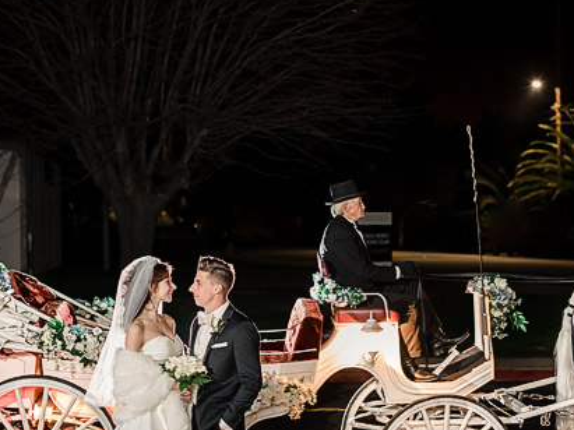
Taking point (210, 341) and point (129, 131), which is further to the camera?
point (129, 131)

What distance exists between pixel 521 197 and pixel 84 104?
39801 mm

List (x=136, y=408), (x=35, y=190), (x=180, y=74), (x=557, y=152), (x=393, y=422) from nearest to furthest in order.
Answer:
(x=136, y=408) → (x=393, y=422) → (x=180, y=74) → (x=35, y=190) → (x=557, y=152)

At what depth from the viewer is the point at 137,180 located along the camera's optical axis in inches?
1015

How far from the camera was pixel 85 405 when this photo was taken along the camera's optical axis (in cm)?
845

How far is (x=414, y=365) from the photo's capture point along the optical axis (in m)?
9.55

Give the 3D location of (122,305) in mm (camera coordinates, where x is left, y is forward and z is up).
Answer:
(924, 7387, -507)

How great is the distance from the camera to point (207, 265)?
7.39 m

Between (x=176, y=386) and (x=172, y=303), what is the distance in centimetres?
2090

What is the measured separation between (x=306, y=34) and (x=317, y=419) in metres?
12.6

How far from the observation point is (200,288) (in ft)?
24.0

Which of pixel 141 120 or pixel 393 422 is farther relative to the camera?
pixel 141 120

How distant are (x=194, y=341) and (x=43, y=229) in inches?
1271

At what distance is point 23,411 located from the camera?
8.27 metres

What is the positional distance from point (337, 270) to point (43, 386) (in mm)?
2220

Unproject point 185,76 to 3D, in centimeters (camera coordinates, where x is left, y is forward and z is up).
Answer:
(199, 2586, 271)

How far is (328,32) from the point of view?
2537 cm

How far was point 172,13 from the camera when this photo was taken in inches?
991

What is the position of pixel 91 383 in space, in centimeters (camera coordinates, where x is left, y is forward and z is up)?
(121, 812, -104)

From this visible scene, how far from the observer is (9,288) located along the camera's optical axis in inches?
349

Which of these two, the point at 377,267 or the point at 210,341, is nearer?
the point at 210,341

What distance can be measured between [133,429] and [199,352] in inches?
26.7

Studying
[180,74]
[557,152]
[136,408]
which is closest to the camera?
[136,408]
